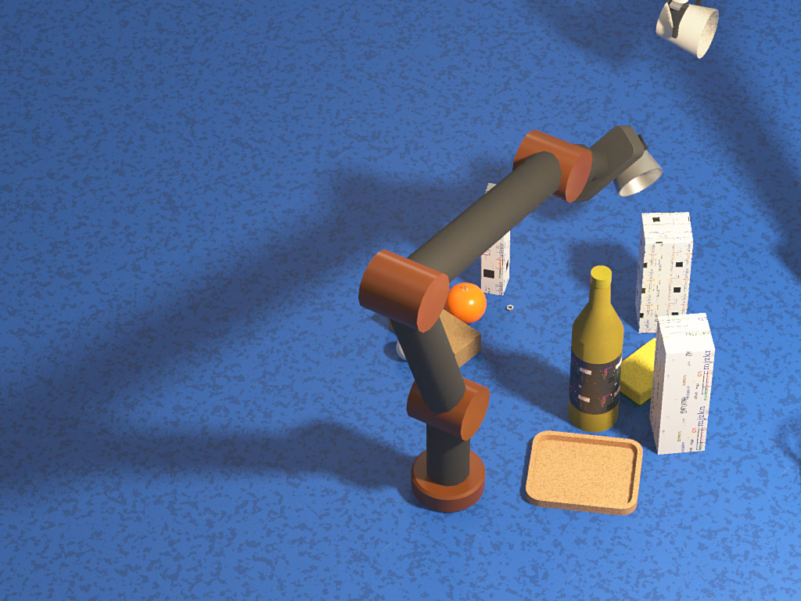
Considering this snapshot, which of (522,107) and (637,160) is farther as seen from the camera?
(522,107)

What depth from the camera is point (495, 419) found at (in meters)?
4.023

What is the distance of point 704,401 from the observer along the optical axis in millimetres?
3894

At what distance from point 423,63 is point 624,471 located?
996 mm

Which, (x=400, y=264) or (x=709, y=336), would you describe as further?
(x=709, y=336)

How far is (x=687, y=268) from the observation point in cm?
405.0

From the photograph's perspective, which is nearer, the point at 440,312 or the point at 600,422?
the point at 440,312

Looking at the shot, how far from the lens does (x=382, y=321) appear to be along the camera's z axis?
4174 mm

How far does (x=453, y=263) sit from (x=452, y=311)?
1.885 feet

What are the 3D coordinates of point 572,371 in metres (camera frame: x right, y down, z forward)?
(0.257, 0.105, 3.940)

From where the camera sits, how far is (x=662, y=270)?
13.293ft

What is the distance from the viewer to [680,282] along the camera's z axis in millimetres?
4072

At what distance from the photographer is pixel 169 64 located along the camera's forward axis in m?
4.626

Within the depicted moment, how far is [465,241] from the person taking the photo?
360.8 centimetres

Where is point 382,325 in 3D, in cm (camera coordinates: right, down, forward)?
(-2.9, 3.9, 416.8)

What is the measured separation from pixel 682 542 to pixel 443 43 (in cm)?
119.1

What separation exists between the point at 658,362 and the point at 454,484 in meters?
0.350
